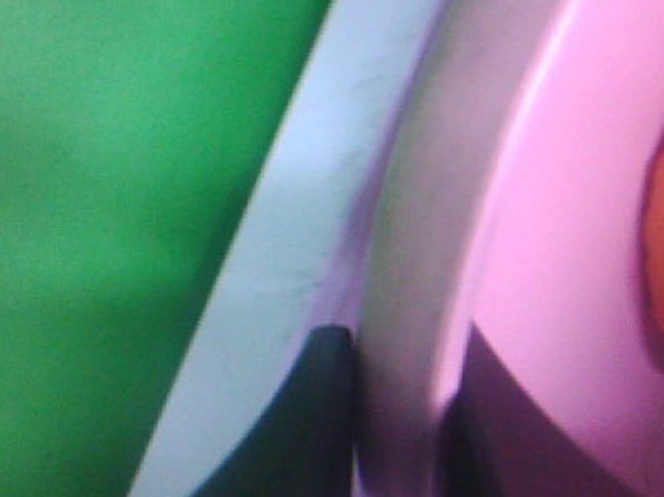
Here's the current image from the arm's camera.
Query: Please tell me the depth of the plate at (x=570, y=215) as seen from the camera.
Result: 5.5 inches
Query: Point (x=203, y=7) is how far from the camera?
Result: 6.6 inches
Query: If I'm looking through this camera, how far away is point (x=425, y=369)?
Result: 3.6 inches
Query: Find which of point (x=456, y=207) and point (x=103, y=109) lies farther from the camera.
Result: Point (x=103, y=109)
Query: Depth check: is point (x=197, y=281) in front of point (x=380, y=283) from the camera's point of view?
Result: No
